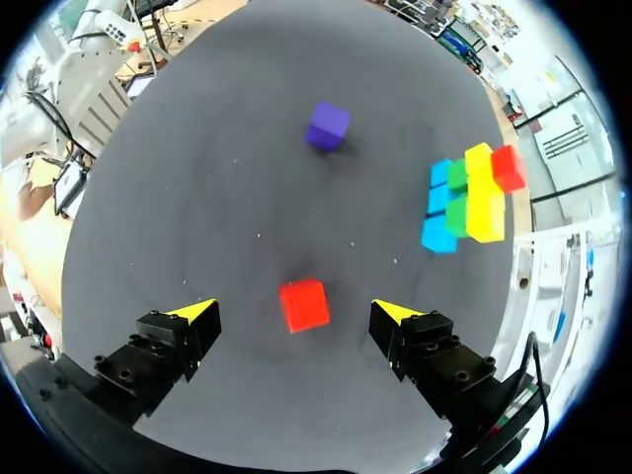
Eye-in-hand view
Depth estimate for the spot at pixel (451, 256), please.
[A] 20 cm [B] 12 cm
[A]
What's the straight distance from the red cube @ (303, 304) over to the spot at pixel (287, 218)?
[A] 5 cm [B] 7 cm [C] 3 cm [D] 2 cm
[B]
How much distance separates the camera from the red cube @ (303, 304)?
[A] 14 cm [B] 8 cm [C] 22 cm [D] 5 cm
[A]
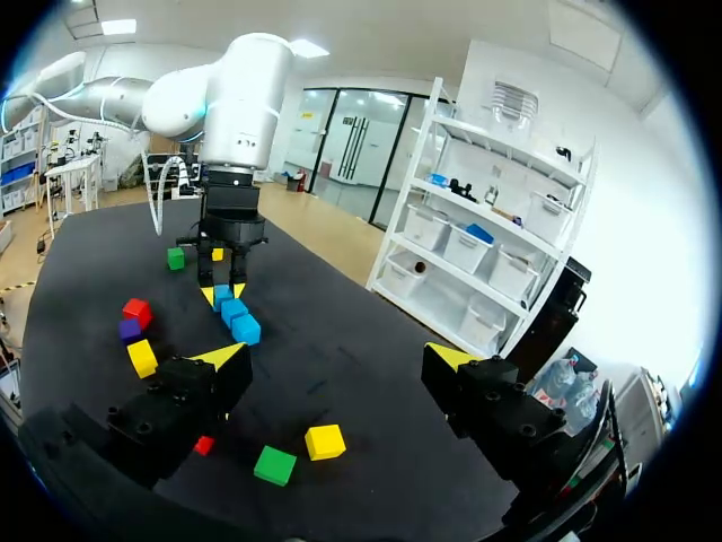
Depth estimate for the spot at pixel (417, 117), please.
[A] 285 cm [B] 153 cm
[A]
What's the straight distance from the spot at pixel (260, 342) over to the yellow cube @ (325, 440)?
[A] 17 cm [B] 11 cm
[A]
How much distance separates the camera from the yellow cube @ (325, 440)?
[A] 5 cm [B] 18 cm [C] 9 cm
[B]
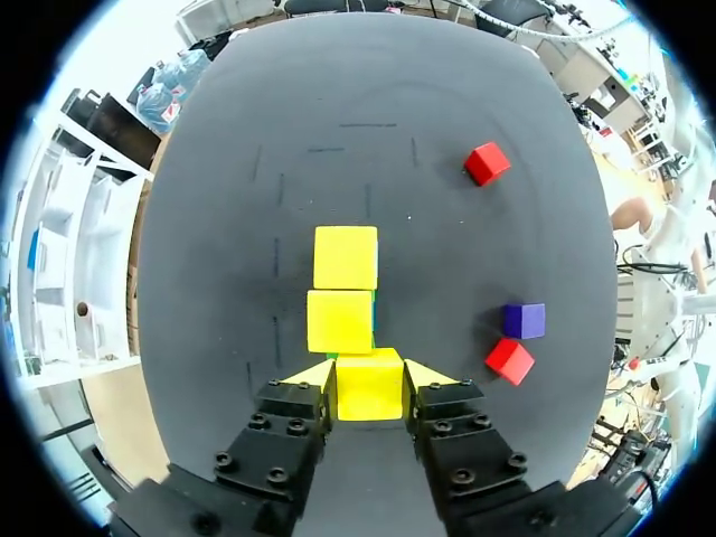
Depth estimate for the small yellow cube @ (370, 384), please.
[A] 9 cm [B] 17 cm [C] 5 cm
[A]
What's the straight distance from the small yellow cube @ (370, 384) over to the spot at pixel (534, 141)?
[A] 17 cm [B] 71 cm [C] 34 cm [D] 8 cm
[C]
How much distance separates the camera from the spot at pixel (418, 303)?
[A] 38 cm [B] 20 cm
[B]
